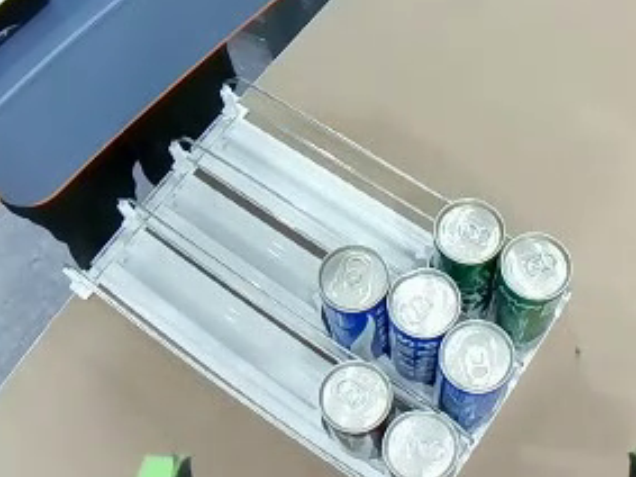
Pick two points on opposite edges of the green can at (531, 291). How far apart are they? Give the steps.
Actual size ≈ 4.8 cm
Opposite edges: (495, 286), (562, 296)
Apparent size = √((562 − 495)² + (296 − 286)²) = 68 px
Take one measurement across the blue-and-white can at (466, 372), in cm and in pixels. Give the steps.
Actual size ≈ 4.9 cm
Opposite edges: (438, 363), (507, 385)
Apparent size = √((507 − 438)² + (385 − 363)²) = 72 px
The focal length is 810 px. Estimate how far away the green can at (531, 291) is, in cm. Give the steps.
Distance = focal length × actual size ÷ apparent size = 810 × 4.8 ÷ 68 = 57.2 cm
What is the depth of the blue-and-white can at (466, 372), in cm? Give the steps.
Distance = focal length × actual size ÷ apparent size = 810 × 4.9 ÷ 72 = 55.1 cm
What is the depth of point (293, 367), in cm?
67.4
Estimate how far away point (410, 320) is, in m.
0.551
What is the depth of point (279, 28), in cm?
183.4
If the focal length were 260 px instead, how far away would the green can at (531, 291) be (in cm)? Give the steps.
Distance = focal length × actual size ÷ apparent size = 260 × 4.8 ÷ 68 = 18.4 cm
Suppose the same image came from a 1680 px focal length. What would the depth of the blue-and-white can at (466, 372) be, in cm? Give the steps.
Distance = focal length × actual size ÷ apparent size = 1680 × 4.9 ÷ 72 = 114.3 cm
